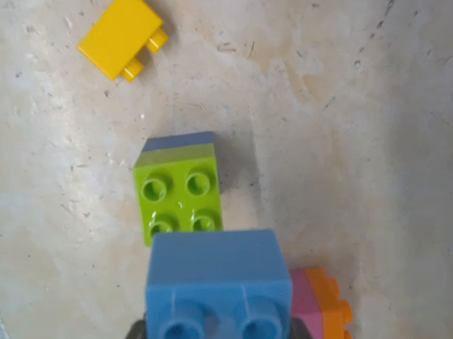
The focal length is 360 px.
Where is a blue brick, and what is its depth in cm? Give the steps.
Location: (218, 288)
Edges: (146, 327), (288, 327)
Size in pixels = 288 - 146 = 142 px
Physical size ≈ 3.0 cm
Depth = focal length × physical size / size in pixels = 360 × 3.0 / 142 = 7.6 cm
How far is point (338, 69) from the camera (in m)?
0.167
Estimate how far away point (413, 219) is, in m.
0.185
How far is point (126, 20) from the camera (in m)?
0.146
